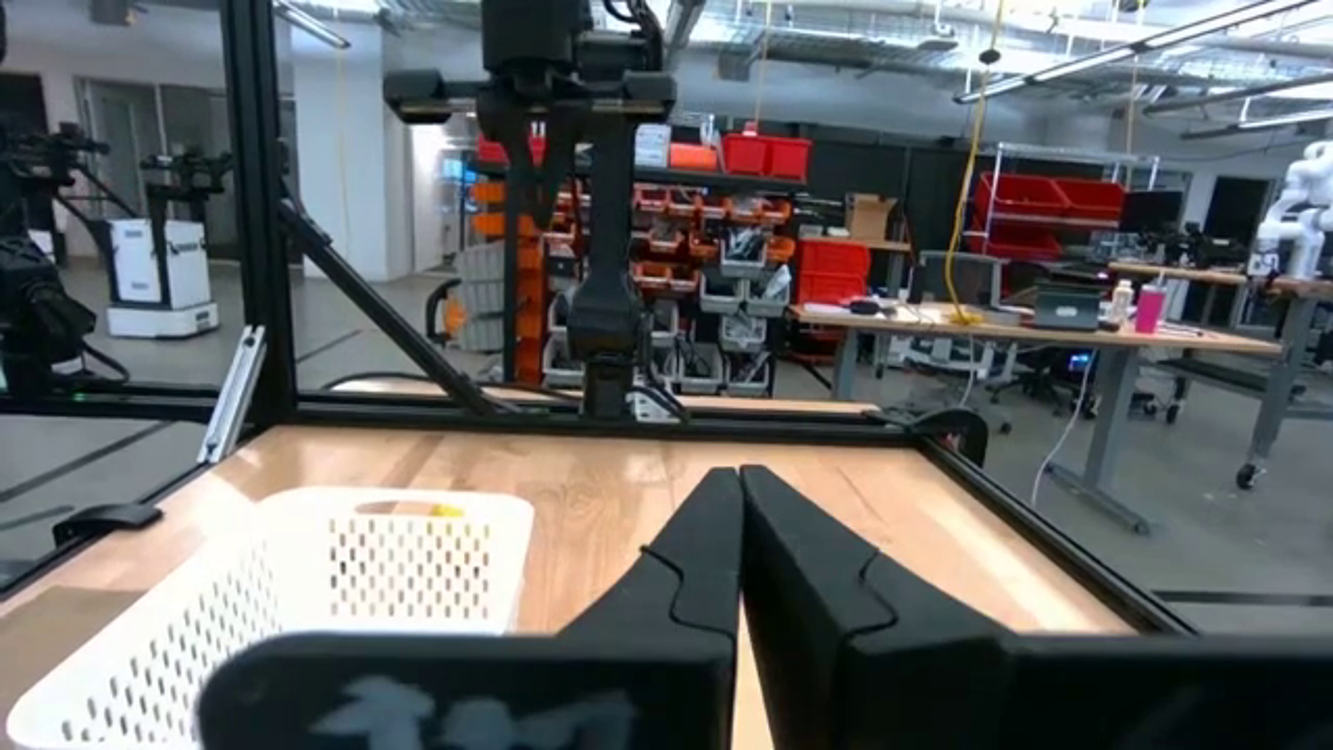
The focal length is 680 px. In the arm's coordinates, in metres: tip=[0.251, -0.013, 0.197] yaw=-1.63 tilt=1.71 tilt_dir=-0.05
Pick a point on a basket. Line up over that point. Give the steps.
Basket: pixel (344, 571)
Going straight down, the gripper lands: below the picture
Offset right in the picture ≈ -0.186 m
Offset up in the picture ≈ 0.246 m
Picture right, in the arm's axes = (cos(yaw), sin(yaw)) = (cos(-1.63), sin(-1.63)) = (-0.059, -0.998)
Picture up, in the arm's axes = (-sin(yaw), cos(yaw)) = (0.998, -0.059)
Move = offset right × picture right + offset up × picture up = -0.186 × (-0.059, -0.998) + 0.246 × (0.998, -0.059) = (0.256, 0.171) m
Target = tip + move = (0.251, -0.013) + (0.256, 0.171) = (0.507, 0.158) m
Length of the move = √(0.256² + 0.171²) = 0.308 m
Lined up before the move (within 0.02 m)? 0.308 ≥ 0.02, so no
